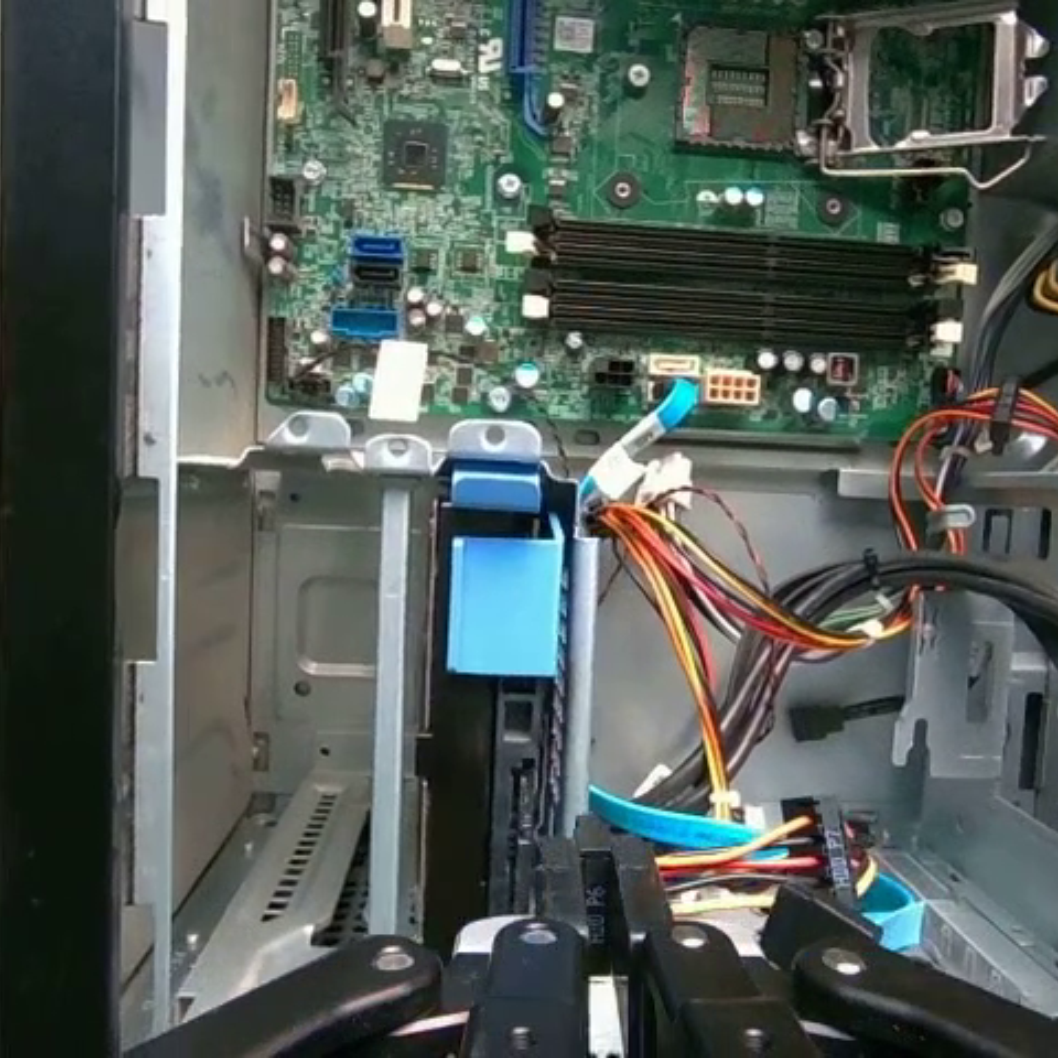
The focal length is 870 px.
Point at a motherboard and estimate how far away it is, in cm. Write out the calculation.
Pixel: (547, 210)
Opposite edges: (267, 193), (963, 228)
Size in pixels = √((963 − 267)² + (228 − 193)²) = 697 px
Actual size ≈ 24.5 cm
Distance = focal length × actual size ÷ size in pixels = 870 × 24.5 ÷ 697 = 30.6 cm
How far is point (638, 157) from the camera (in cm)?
30.4
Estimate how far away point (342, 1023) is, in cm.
9.2
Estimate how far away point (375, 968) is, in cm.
10.0
